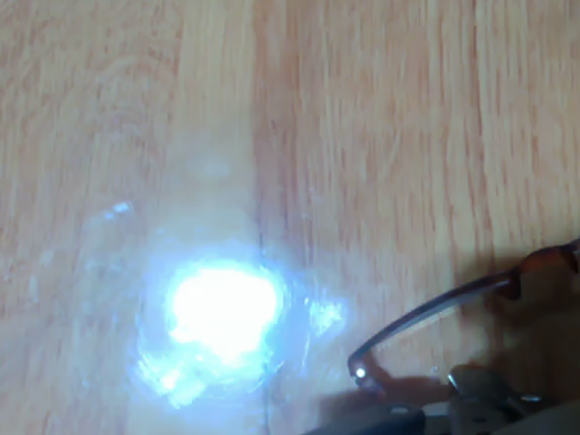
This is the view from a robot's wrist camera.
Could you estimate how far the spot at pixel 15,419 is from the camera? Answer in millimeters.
237 mm

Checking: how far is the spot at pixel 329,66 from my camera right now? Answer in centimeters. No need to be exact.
24 cm

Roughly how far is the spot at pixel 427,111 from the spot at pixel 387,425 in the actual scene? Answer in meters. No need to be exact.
0.13 m

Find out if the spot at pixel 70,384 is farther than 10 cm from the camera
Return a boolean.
true

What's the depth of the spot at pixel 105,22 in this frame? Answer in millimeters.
248 mm

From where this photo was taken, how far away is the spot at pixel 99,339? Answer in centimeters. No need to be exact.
24 cm

